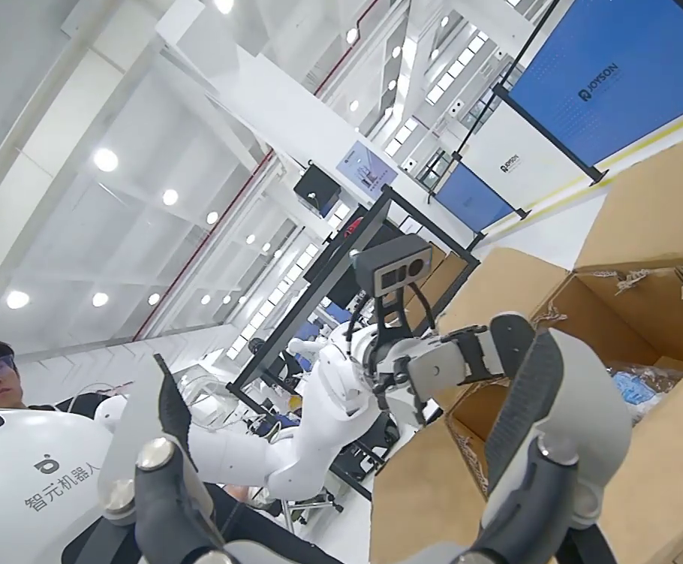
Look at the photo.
The distance from the surface at (623,432) to the surface at (495,453) is 1.2 inches.
From where the picture was taken, the surface at (563,345) is about 3.1 inches away.
The surface at (495,453) lies at roughly 3.5 inches from the camera.
